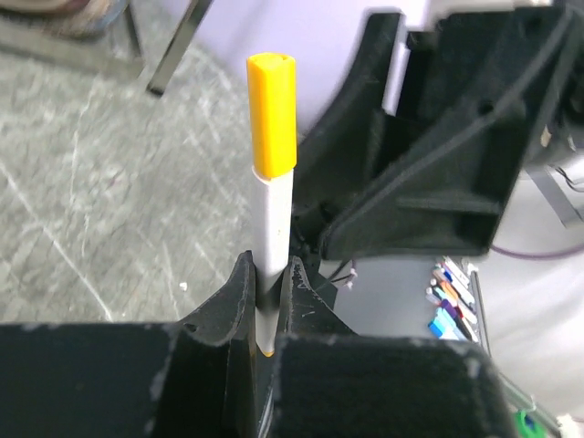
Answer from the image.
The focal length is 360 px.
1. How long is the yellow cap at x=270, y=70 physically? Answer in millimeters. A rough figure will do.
31 mm
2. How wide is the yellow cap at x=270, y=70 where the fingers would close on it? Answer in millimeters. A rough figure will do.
12 mm
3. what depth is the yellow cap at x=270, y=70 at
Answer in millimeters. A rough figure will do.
83 mm
